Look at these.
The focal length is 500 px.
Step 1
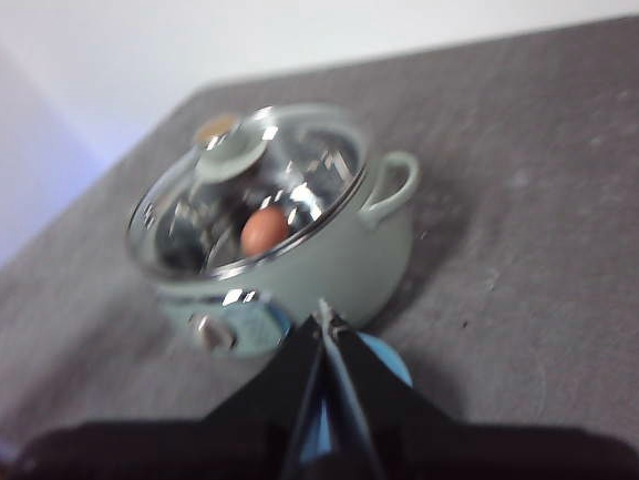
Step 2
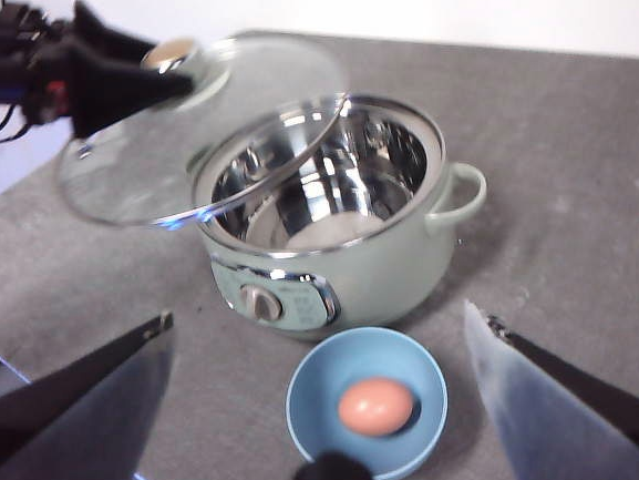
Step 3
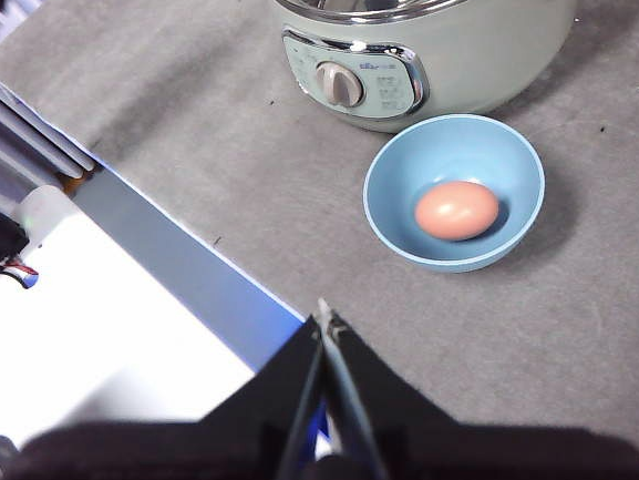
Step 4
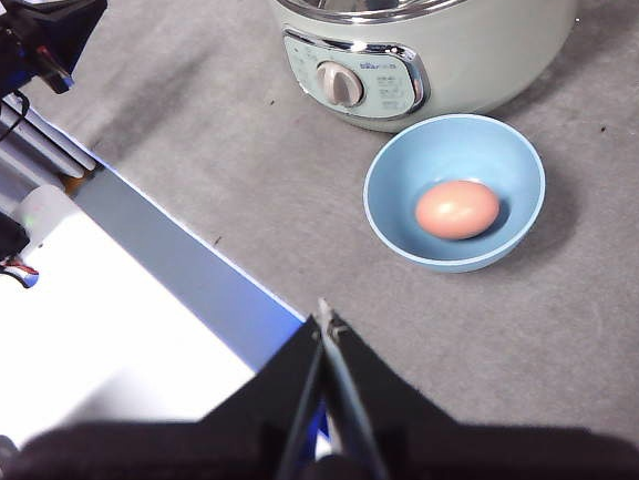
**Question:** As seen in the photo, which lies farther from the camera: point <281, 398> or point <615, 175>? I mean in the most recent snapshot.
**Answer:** Point <615, 175>.

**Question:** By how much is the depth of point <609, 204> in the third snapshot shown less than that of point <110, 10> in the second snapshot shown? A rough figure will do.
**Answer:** 918 millimetres.

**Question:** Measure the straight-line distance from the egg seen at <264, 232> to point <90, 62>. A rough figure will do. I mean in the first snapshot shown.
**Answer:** Approximately 969 millimetres.

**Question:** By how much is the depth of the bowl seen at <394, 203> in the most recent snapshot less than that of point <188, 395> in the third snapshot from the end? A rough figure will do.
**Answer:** 85 millimetres.

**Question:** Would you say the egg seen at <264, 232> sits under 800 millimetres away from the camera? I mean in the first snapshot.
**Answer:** Yes.

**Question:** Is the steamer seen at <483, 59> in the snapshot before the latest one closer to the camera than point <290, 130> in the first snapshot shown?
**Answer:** Yes.

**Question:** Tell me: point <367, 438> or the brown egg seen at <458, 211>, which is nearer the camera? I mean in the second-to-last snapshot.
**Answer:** Point <367, 438>.

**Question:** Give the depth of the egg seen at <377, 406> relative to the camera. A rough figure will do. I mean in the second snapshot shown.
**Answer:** Approximately 385 millimetres.

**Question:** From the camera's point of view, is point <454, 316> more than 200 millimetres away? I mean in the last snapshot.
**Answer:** Yes.

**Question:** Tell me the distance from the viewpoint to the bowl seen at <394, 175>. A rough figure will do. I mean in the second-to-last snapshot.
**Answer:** Approximately 382 millimetres.

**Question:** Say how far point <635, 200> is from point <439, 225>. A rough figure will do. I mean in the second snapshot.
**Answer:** Approximately 261 millimetres.

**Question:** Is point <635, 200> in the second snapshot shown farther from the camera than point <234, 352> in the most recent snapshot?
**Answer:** Yes.

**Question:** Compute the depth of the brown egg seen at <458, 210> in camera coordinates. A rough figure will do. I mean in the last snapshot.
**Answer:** Approximately 353 millimetres.

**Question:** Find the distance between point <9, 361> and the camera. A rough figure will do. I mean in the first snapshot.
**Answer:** Approximately 627 millimetres.

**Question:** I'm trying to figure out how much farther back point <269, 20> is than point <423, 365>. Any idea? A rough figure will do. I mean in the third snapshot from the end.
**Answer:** Approximately 628 millimetres.

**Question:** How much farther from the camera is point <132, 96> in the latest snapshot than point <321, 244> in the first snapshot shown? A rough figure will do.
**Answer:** 208 millimetres.

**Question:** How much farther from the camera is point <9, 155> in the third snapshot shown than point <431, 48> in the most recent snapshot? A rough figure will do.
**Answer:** 1136 millimetres.

